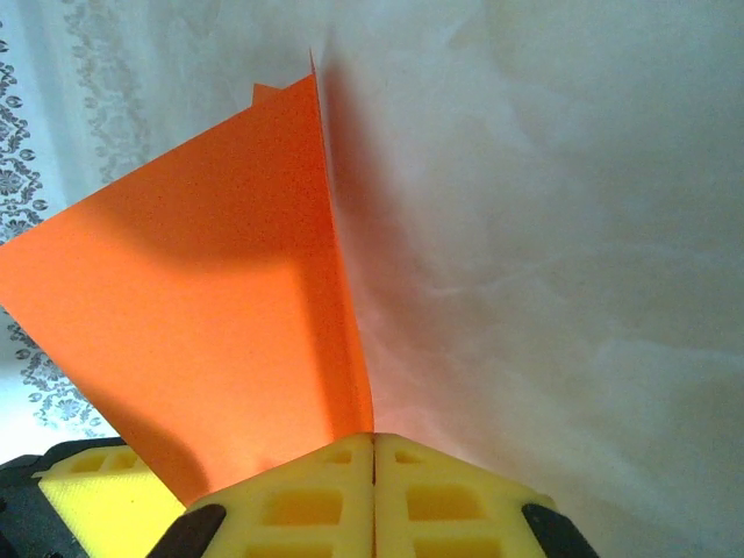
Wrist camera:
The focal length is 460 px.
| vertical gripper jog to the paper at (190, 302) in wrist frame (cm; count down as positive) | -2.2 |
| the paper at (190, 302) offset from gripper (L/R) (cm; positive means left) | +4.3 |
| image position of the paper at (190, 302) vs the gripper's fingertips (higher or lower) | higher |
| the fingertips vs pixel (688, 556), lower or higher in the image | higher |
